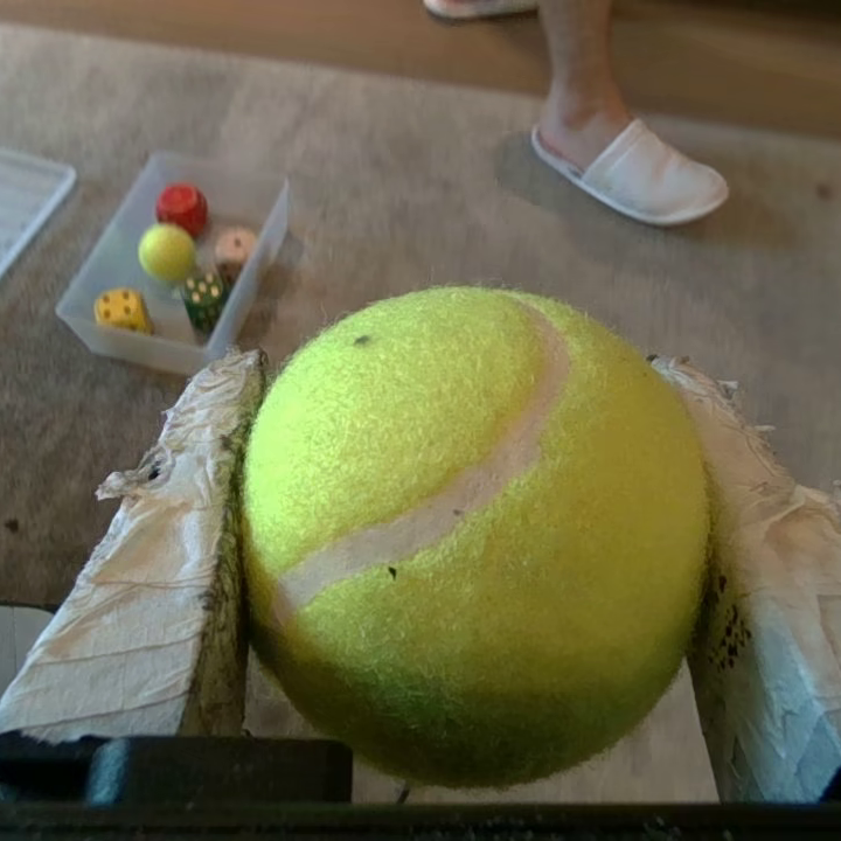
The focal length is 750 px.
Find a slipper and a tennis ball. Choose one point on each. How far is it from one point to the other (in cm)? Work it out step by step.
Slipper: at (662, 188), depth ≈ 95.4 cm
Tennis ball: at (164, 249), depth ≈ 87.8 cm
Gap across the image ≈ 62.1 cm
Depth gap = 95.4 − 87.8 = 7.6 cm
Total distance = √(gap across the image² + depth gap²) = √(62.1² + 7.6²) = 62.6 cm
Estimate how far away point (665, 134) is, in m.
1.086
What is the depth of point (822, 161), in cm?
106.4
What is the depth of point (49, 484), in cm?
78.8
